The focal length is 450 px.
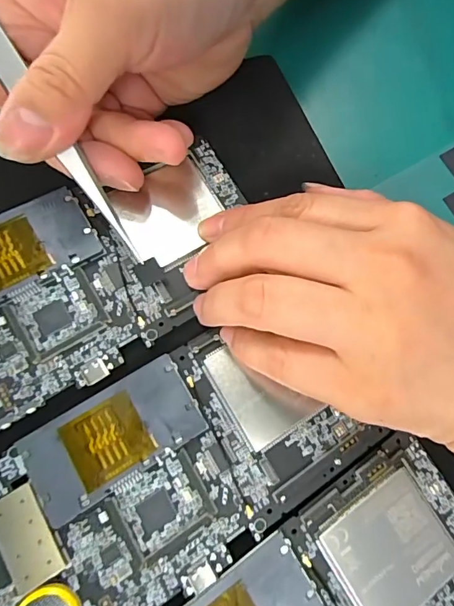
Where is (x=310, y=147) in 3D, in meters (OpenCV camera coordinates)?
(0.042, -0.077, 0.205)

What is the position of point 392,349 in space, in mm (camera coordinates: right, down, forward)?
(51, 13, 131)

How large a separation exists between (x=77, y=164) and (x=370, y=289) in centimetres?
11.5

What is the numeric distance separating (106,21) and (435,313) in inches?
5.39

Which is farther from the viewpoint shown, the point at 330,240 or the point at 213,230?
the point at 213,230

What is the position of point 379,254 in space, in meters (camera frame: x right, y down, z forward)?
(0.048, -0.016, 0.132)

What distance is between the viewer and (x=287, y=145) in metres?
0.21

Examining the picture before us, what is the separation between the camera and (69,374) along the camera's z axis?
18.2cm

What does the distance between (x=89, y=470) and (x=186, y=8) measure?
162 mm

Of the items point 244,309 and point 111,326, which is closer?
point 244,309

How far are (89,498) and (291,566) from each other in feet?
0.24

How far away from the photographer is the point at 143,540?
6.69 inches

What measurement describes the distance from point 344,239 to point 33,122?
0.355ft

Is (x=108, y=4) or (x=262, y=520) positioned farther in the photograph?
(x=262, y=520)

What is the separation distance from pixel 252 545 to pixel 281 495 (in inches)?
0.72

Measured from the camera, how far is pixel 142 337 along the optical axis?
0.19 meters

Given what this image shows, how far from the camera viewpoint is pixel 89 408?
17.7 cm

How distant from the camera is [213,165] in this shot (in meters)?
0.20

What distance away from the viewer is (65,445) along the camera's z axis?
0.17 metres

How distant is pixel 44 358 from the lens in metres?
0.18

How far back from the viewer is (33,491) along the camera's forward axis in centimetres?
17.1
